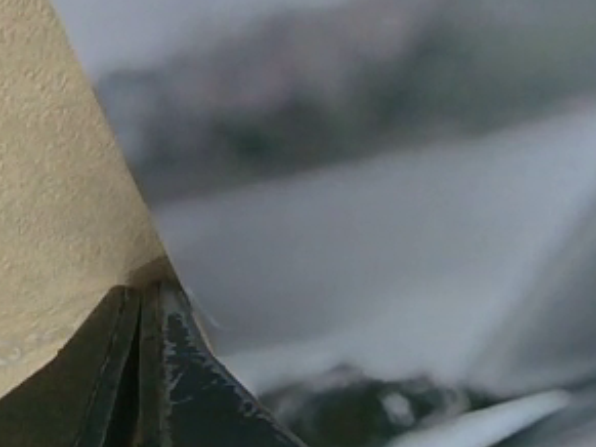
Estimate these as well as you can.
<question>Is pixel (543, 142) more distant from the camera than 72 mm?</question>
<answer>Yep.</answer>
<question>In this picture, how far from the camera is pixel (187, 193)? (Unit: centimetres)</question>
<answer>Around 13.3 cm.</answer>
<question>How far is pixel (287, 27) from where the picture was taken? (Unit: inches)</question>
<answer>Around 4.6 in.</answer>
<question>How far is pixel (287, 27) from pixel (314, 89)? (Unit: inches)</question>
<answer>Around 0.4 in.</answer>
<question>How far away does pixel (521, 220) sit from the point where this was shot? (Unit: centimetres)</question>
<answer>Around 13.1 cm.</answer>
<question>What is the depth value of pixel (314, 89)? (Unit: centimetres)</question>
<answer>Around 12.1 cm.</answer>
